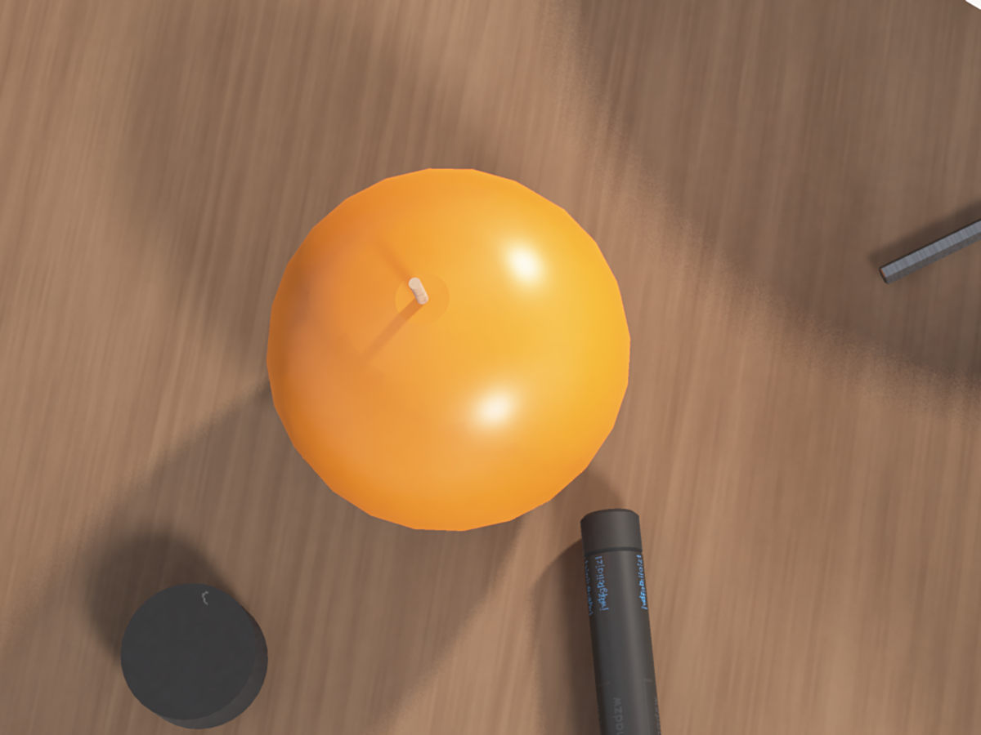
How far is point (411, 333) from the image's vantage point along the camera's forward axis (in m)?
0.575

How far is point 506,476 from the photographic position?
58.5 cm

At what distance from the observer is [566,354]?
1.907ft

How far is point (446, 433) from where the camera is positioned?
576 millimetres

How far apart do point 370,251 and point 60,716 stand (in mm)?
141

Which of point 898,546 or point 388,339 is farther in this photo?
point 898,546

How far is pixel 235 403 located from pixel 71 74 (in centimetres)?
9.8

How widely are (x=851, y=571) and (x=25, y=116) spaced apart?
23.4 cm

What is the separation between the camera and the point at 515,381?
0.575 metres

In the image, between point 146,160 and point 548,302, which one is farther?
point 146,160

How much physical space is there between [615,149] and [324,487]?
10.7cm

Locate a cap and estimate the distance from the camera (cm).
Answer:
(194, 656), 62.4 cm

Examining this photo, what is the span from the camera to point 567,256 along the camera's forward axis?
23.18 inches

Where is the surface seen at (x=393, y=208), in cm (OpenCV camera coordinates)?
(-2.1, -3.4, 58.9)

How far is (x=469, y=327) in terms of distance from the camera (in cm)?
57.4

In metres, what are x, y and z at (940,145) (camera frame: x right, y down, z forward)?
(0.107, -0.053, 0.650)

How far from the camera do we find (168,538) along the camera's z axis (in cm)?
64.7

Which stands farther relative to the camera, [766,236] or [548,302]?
[766,236]
